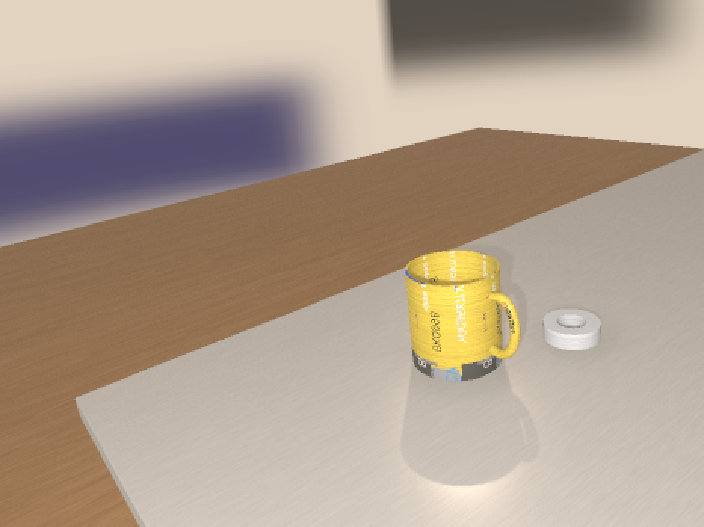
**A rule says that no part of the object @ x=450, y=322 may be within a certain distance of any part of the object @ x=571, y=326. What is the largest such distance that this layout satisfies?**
about 2.1 in

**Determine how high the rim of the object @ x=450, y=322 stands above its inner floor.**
about 3.8 in

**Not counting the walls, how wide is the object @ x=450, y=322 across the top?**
about 3.6 in

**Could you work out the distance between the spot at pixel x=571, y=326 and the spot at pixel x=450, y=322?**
about 7.0 in

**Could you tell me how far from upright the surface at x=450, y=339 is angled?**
about 0°

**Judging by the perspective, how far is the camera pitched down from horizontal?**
about 21°

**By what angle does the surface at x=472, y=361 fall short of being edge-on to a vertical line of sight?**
about 0°

